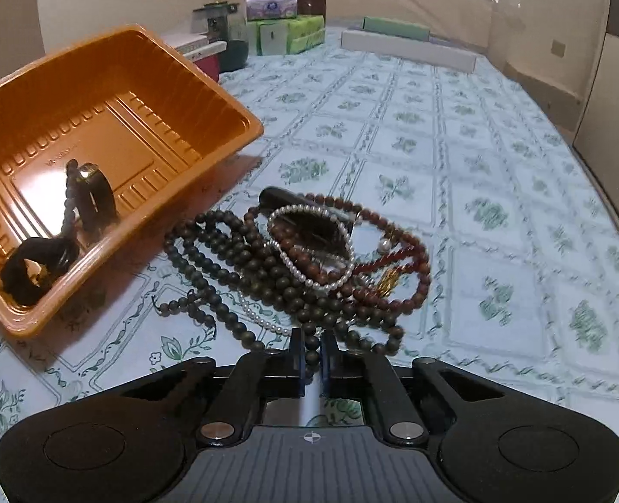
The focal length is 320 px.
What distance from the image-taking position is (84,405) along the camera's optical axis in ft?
0.17

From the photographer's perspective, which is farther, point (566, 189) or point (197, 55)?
point (197, 55)

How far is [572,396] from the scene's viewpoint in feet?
0.45

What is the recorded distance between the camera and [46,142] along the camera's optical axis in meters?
0.22

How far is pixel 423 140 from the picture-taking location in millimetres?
363

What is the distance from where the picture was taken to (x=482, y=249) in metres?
0.23

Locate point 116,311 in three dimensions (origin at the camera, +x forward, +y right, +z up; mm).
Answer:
(180, -125, -38)

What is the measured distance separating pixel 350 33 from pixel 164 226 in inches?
29.99

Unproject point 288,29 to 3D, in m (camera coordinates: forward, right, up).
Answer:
(0.646, -0.051, 0.537)

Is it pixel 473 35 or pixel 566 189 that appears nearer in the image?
pixel 566 189

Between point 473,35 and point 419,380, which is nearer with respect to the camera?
point 419,380

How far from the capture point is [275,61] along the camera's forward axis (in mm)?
623

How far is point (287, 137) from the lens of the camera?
0.35m

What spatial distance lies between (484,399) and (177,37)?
2.087 feet

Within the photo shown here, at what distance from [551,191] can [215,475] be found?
424mm

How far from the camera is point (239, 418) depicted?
0.195ft

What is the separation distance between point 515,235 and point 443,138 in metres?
0.18
